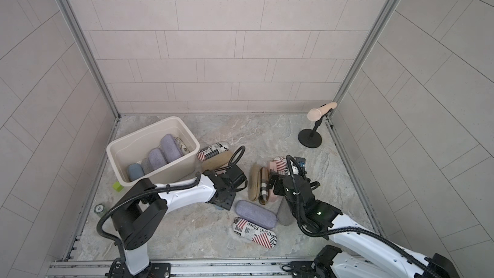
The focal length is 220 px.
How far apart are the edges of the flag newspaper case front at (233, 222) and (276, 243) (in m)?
0.16
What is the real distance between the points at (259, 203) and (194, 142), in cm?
35.5
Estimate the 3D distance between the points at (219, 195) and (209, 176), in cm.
6.1
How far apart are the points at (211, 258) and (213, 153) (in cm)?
41.7
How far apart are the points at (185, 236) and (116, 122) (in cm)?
74.1
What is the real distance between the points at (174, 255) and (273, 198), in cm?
41.5
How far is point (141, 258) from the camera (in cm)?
59.3
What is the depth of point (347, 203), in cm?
90.7
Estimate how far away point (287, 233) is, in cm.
83.4
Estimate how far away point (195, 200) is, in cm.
57.2
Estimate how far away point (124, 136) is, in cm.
89.0
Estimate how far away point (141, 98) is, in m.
1.17
